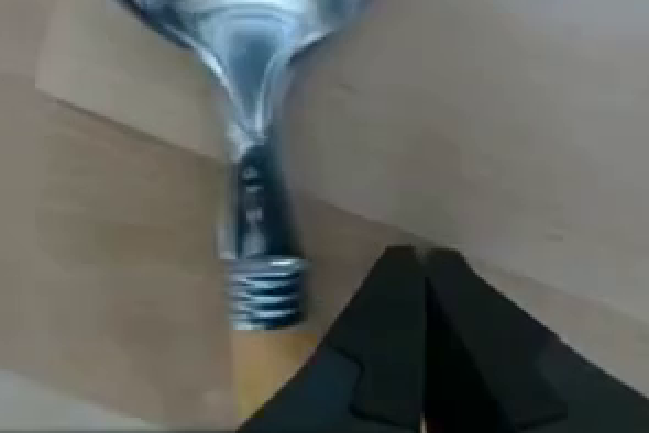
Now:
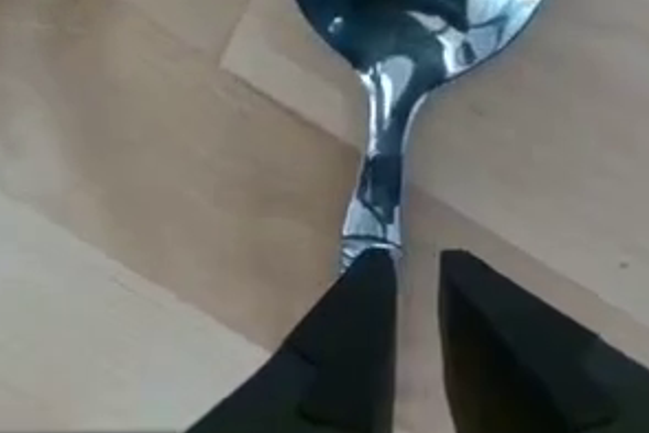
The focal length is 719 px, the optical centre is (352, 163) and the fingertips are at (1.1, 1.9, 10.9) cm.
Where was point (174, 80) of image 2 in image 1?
out of view
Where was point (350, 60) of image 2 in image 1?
[188, 46]
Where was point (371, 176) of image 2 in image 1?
[257, 176]
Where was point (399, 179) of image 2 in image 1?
[283, 180]
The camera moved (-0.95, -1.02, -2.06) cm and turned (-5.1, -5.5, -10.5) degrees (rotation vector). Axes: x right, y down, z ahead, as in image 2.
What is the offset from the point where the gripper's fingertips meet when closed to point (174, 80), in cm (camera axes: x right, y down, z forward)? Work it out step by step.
Same point in image 1: out of view, so can't triangulate
Depth by eye ≈ 13.0 cm
Right of the camera = (x − centre x) × depth / focal length = (174 − 352) × 13.0 / 719 = -3.2 cm
Down from the camera = (y − centre y) × depth / focal length = (80 − 163) × 13.0 / 719 = -1.5 cm
From the fingertips = (right, down, depth) − fingertips = (-3.2, -1.5, 13.0) − (1.1, 1.9, 10.9) = (-4.3, -3.4, 2.1) cm
Would closing now pinch that exact spot? no
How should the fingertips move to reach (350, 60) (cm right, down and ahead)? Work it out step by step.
Same point in image 1: (188, 46)
Lens distortion: small
Corrected for the turn = (188, 46) rotated by (5.1, 5.5, 10.5) degrees = (286, -40)
Disparity in y = -40 − 60 = -100 px
Pixels from centre = -40 − 163 = -203 px
Depth = (focal length × move down − pixels from centre × move ahead) / disparity = (719 × (-1.02) − (-203) × (-2.06)) / (-100) = (-733.38 − 418.18) / (-100) = -1151.56 / (-100) = 11.5 cm
Right of the camera = (x − centre x) × depth / focal length = (350 − 352) × 11.5 / 719 = 0.0 cm
Down from the camera = (y − centre y) × depth / focal length = (60 − 163) × 11.5 / 719 = -1.6 cm
From the fingertips = (right, down, depth) − fingertips = (0.0, -1.6, 11.5) − (1.1, 1.9, 10.9) = (-1.1, -3.5, 0.6) cm
Would closing now pinch that exact spot? no
